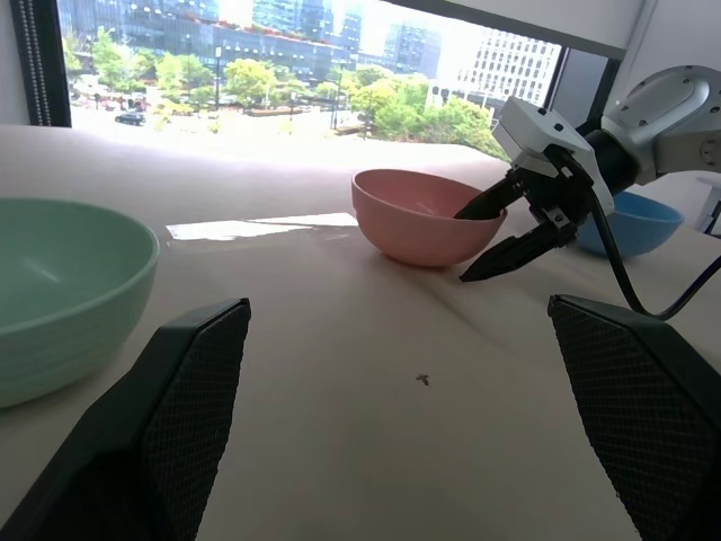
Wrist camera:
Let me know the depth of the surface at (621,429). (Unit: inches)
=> 3.0 inches
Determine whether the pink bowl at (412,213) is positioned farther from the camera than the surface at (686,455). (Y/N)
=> Y
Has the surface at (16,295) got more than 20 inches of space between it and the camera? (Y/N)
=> N
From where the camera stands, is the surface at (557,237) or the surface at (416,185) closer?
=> the surface at (557,237)
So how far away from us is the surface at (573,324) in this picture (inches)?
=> 3.7 inches
